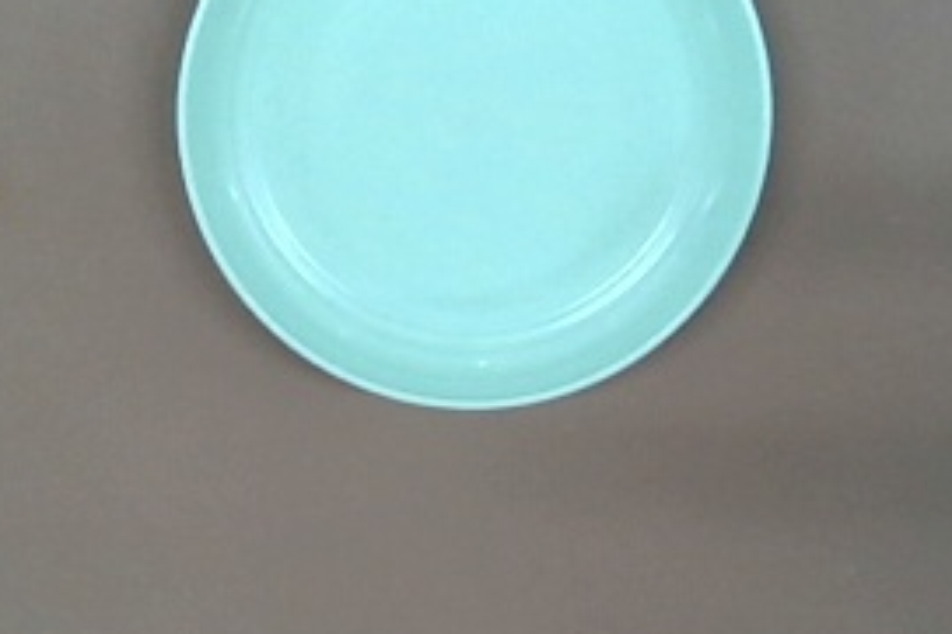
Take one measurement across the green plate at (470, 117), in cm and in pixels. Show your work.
Actual span ~ 19.8 cm
Edges: (176, 113), (771, 113)
Span in pixels = 771 - 176 = 595 px
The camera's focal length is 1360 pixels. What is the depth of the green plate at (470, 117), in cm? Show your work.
Distance from the camera = focal length * actual span / span in pixels = 1360 * 19.8 / 595 = 45.3 cm
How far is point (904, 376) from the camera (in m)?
0.504
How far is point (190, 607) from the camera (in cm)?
54.2
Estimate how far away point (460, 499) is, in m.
0.524
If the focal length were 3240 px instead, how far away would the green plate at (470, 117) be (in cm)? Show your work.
Distance from the camera = focal length * actual span / span in pixels = 3240 * 19.8 / 595 = 107.8 cm
